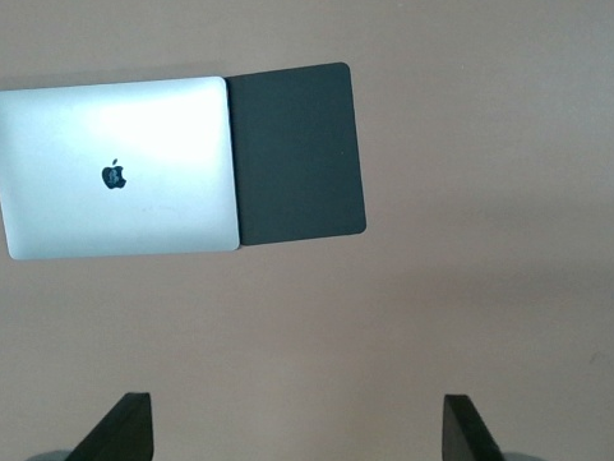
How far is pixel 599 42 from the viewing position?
1.845 ft

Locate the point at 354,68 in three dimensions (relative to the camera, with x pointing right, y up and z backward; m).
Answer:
(0.056, 0.193, -0.588)

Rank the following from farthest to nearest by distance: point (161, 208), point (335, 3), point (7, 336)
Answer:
point (7, 336), point (161, 208), point (335, 3)

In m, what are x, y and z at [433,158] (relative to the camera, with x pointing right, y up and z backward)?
(0.154, 0.087, -0.599)

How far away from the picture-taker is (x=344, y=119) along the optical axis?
0.598 meters

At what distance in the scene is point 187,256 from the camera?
25.23 inches

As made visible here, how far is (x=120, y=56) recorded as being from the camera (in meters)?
0.606

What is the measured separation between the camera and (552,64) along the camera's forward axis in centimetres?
57.0

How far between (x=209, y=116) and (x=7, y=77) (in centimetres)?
25.9

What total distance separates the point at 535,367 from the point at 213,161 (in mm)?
490

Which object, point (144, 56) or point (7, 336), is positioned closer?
point (144, 56)

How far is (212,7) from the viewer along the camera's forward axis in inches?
23.18

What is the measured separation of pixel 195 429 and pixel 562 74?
65.5 cm

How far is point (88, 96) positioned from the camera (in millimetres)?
608

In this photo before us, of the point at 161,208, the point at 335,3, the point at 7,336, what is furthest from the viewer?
the point at 7,336

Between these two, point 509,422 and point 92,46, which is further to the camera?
point 509,422

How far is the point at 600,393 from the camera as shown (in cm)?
63.2

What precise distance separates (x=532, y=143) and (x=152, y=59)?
471 mm

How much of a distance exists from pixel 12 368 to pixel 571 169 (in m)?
0.777

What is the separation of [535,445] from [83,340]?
62.4 cm

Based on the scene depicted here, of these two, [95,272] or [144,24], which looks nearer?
[144,24]

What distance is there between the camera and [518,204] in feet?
1.970

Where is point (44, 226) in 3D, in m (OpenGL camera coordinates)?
(-0.335, 0.005, -0.642)
